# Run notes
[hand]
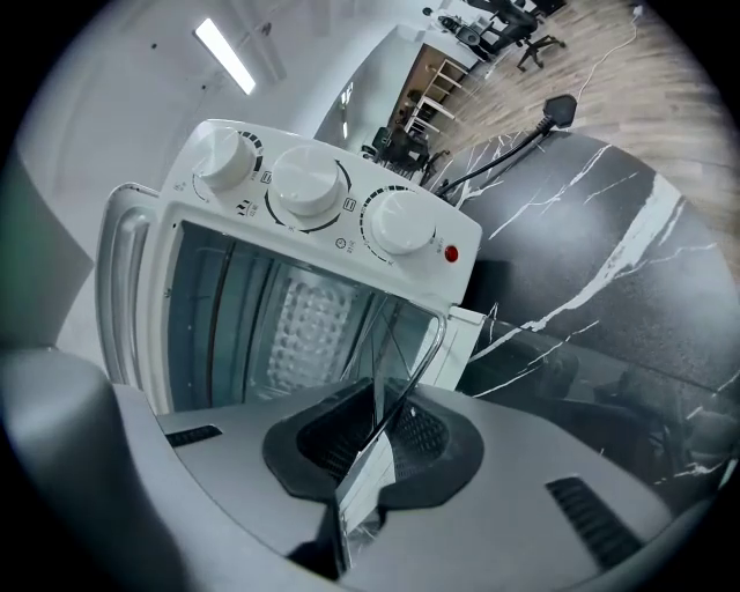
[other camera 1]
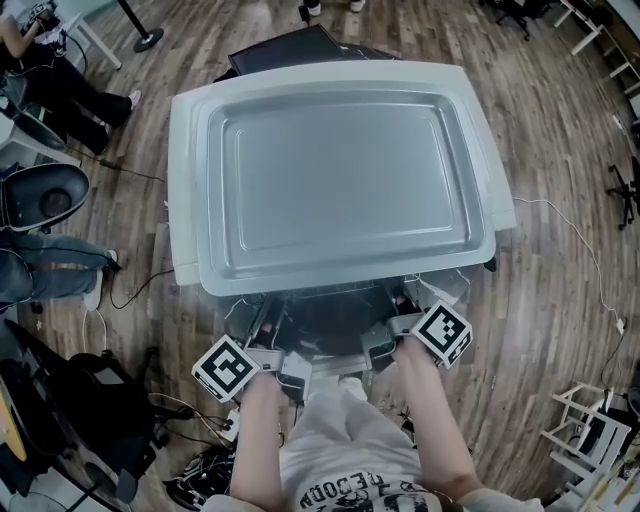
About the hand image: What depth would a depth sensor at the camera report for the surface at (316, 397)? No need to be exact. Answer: 77 mm
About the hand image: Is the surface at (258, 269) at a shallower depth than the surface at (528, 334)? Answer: Nope
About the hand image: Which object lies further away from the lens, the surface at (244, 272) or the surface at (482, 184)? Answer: The surface at (244, 272)
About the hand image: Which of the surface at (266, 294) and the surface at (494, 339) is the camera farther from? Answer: The surface at (266, 294)
